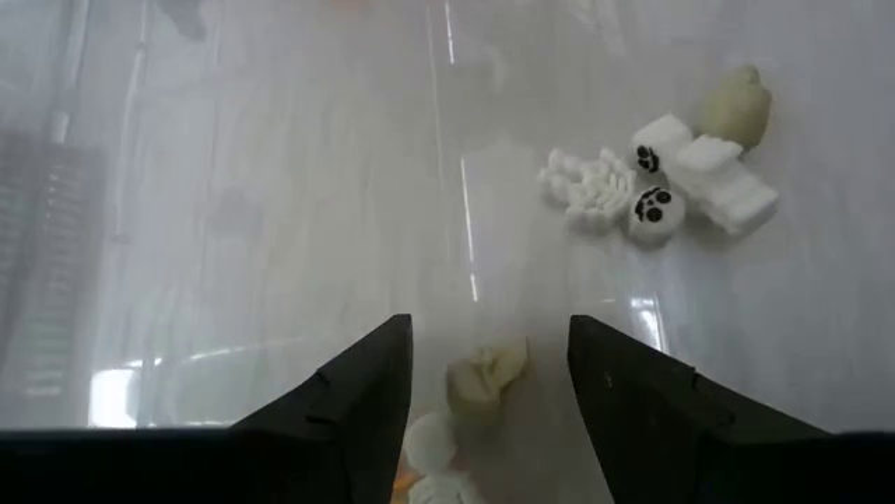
The tan skull at pixel 487,378 is at a depth of 10.7 cm.
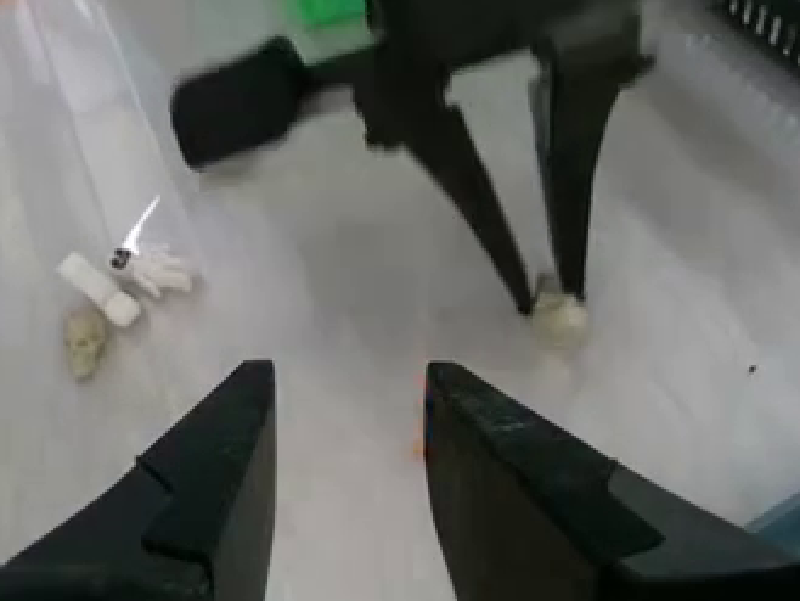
The skull at pixel 565,315 is at a depth of 25.9 cm.
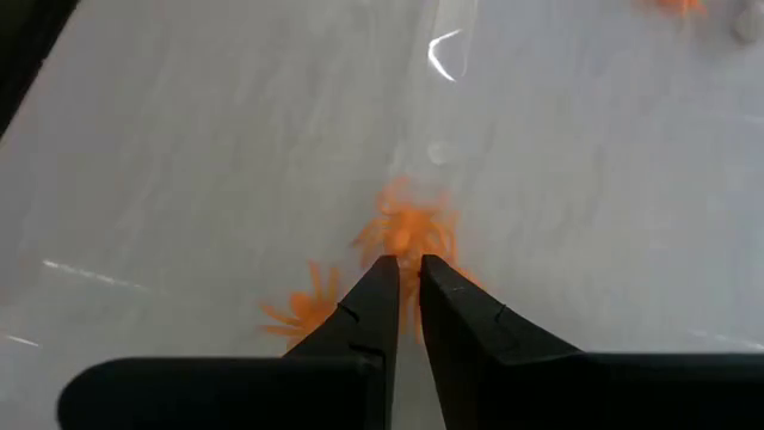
The orange trinket at pixel 408,227 is at a depth of 11.8 cm.
